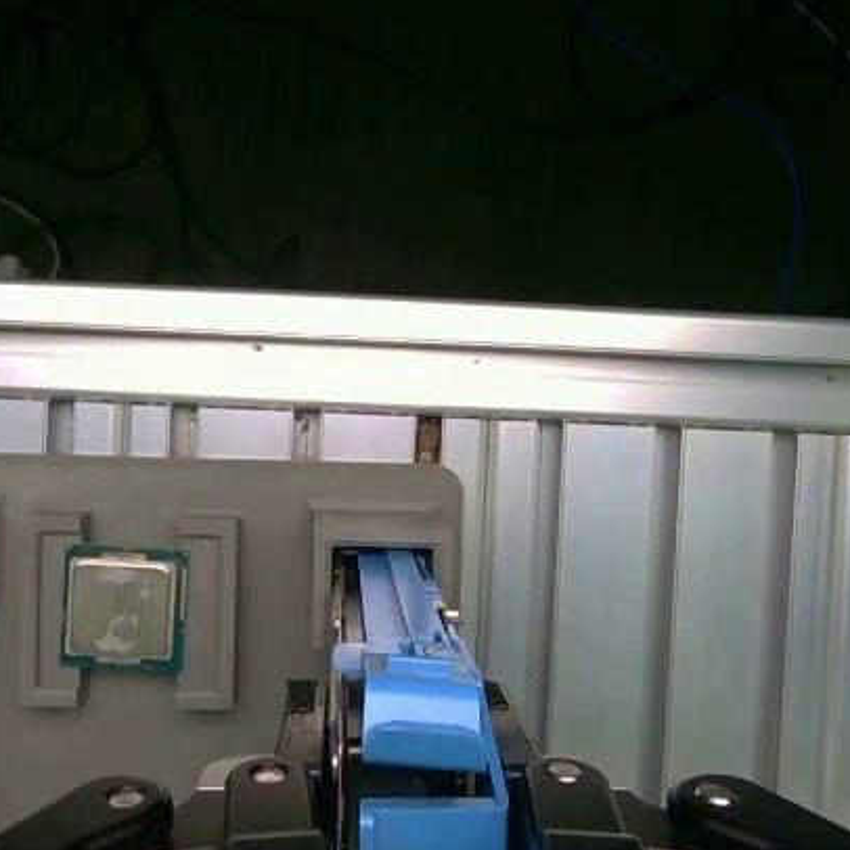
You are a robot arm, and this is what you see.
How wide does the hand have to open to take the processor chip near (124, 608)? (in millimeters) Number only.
37
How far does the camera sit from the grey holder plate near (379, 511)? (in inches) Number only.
10.0
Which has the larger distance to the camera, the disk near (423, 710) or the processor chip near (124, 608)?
processor chip
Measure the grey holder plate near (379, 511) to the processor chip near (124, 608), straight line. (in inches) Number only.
3.2
